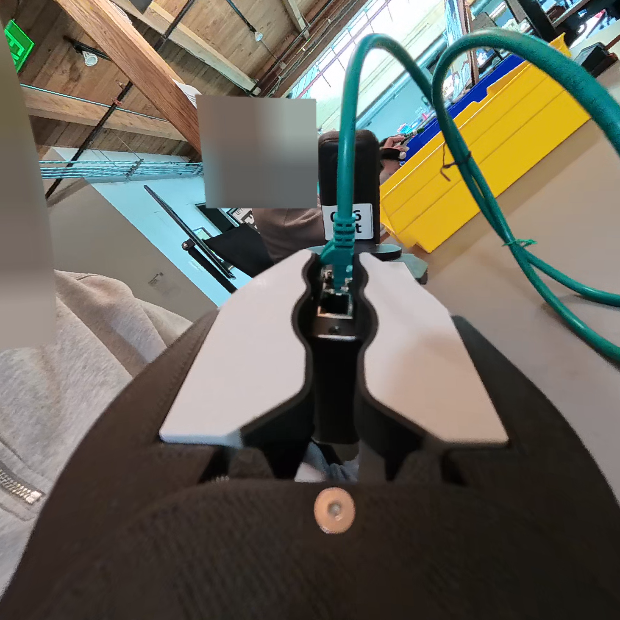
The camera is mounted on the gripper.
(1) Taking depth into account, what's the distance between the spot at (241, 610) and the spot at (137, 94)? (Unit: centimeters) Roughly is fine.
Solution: 521
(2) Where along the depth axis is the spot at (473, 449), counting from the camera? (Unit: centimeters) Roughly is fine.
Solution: 6
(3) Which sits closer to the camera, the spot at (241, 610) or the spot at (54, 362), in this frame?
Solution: spot at (241, 610)
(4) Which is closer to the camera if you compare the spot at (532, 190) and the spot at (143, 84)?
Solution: spot at (532, 190)
